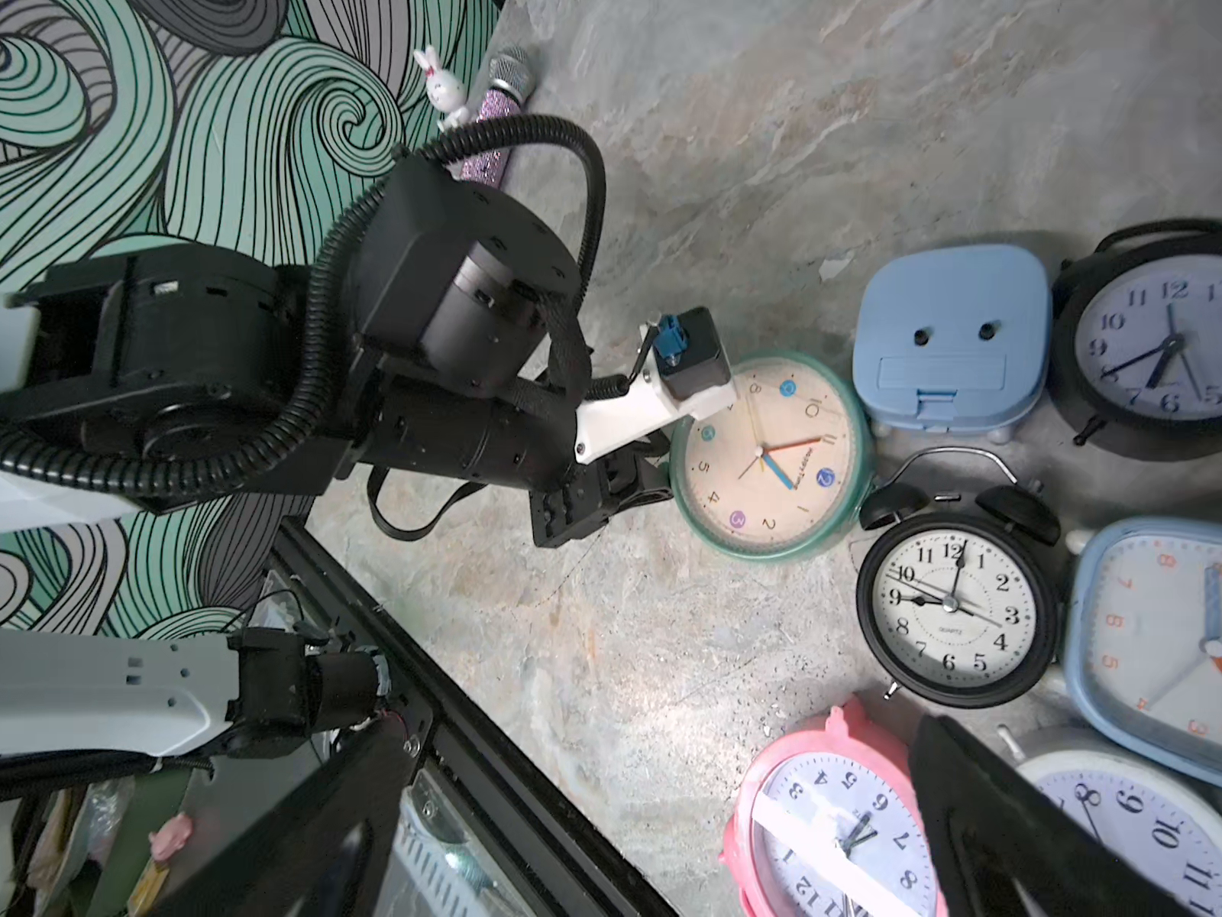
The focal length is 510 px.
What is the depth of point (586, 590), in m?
0.395
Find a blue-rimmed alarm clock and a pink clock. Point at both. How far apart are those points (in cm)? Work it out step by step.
Blue-rimmed alarm clock: pixel (958, 307), depth: about 27.2 cm
Pink clock: pixel (826, 851), depth: about 25.1 cm
Offset in the image plane: about 26.4 cm
Depth offset = 27.2 - 25.1 = 2.1 cm
Total distance = sqrt(offset in the image plane^2 + depth offset^2) = sqrt(26.4^2 + 2.1^2) = 26.5 cm
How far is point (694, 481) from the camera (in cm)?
34.0
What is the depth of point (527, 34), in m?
0.631
